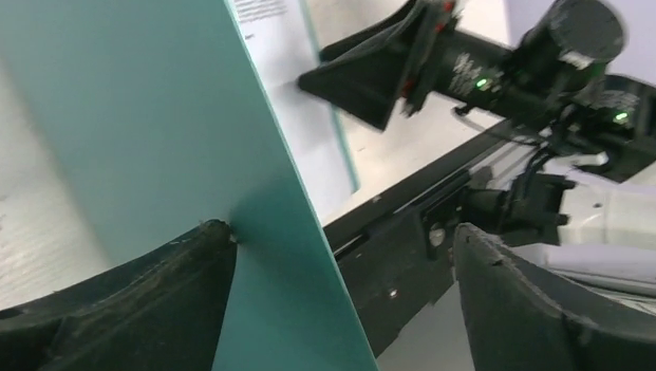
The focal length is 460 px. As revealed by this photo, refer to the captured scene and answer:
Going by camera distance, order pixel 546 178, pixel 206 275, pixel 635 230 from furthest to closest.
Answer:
pixel 546 178 > pixel 635 230 > pixel 206 275

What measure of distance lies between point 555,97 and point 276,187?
0.923 ft

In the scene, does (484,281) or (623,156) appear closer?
(484,281)

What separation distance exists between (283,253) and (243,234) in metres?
0.018

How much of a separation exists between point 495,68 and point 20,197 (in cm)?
33.8

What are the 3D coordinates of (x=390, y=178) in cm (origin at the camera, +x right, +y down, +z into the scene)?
(7.3, -0.9, 52.8)

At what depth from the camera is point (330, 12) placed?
0.452 metres

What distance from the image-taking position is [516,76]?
35.0 cm

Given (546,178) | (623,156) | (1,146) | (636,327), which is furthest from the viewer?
(546,178)

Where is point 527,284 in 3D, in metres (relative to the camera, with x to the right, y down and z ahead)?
(0.040, 0.020, 0.088)

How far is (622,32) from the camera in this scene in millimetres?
287

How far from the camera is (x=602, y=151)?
35.1cm

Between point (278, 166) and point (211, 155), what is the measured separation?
0.101 feet

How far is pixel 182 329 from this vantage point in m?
0.110

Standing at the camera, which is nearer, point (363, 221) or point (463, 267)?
point (463, 267)

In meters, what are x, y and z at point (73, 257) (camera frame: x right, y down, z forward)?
(-0.162, 0.046, 0.301)

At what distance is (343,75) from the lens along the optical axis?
34.9 cm

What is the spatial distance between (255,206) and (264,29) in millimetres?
295

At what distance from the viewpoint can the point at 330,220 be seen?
0.462m

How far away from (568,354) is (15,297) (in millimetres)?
310

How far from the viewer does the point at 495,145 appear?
717 mm

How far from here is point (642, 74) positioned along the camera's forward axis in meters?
0.678

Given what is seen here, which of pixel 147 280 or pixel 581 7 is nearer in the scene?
pixel 147 280
